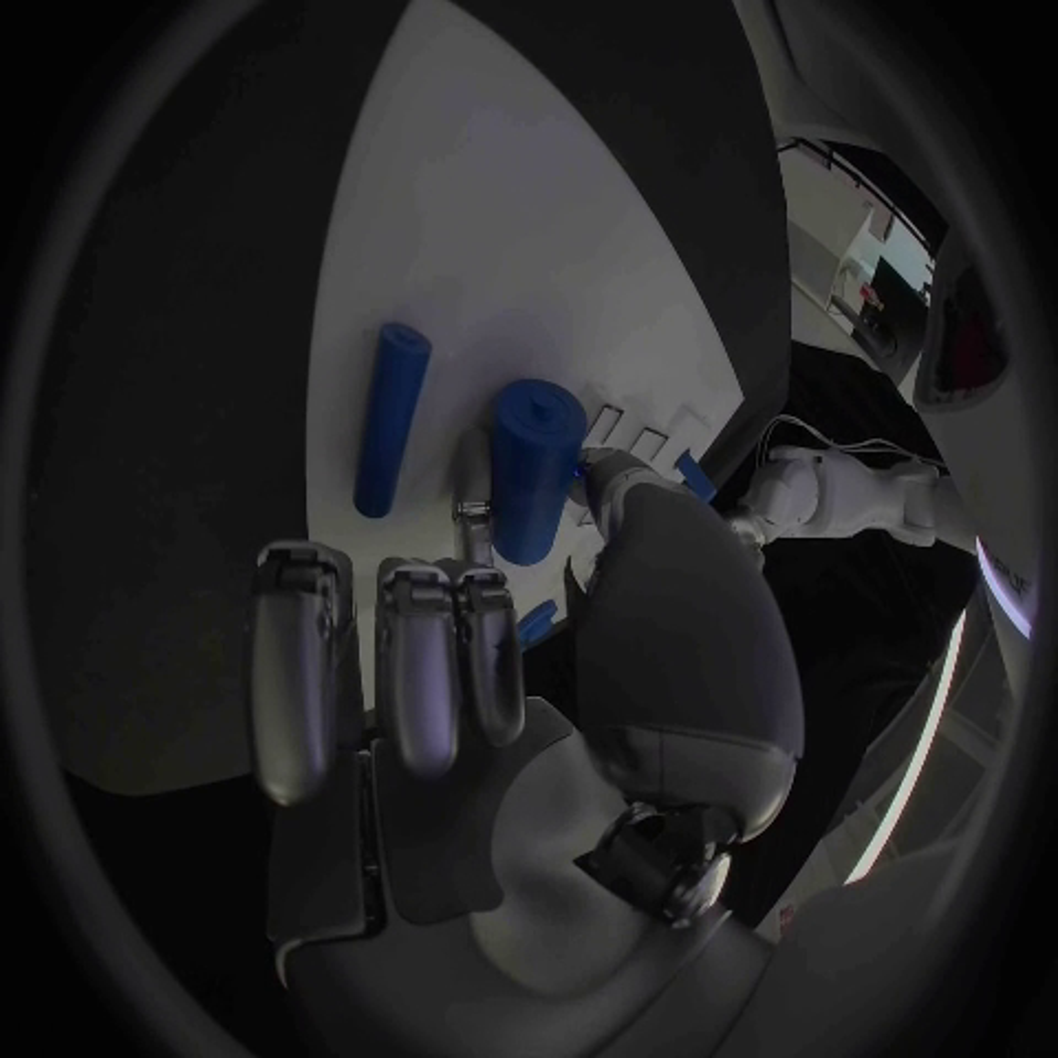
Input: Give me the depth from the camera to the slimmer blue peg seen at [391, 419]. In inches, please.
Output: 2.8 in
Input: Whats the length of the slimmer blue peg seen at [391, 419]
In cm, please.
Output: 4.8 cm
